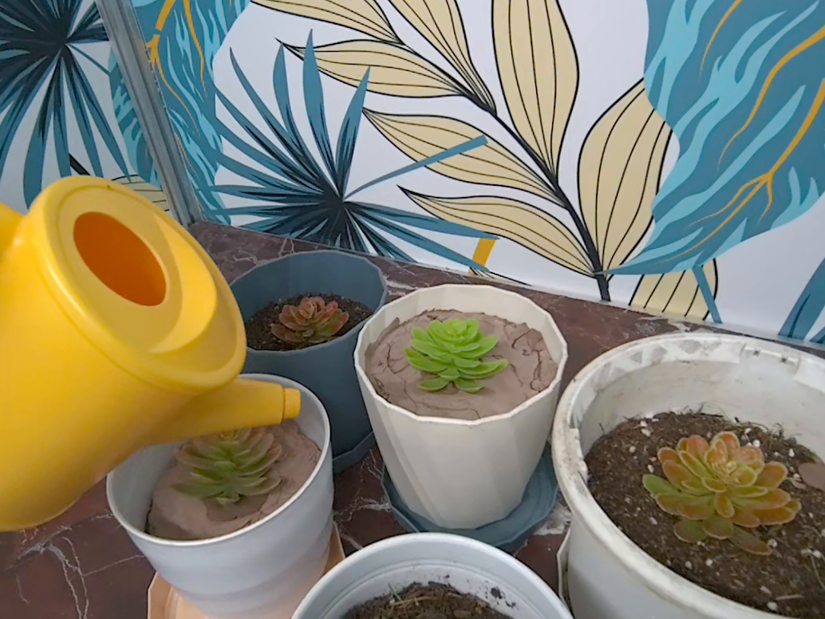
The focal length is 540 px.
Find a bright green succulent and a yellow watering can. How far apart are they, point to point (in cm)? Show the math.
Bright green succulent: pixel (446, 351), depth ≈ 35.2 cm
Yellow watering can: pixel (89, 357), depth ≈ 18.4 cm
Offset across the image ≈ 14.2 cm
Depth offset = 35.2 - 18.4 = 16.8 cm
Distance = √(offset across the image² + depth offset²) = √(14.2² + 16.8²) = 22.0 cm
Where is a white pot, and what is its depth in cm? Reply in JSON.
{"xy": [755, 380], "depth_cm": 30.1}
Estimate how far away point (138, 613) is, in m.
0.380
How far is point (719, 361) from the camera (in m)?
0.305
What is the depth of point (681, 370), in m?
0.312
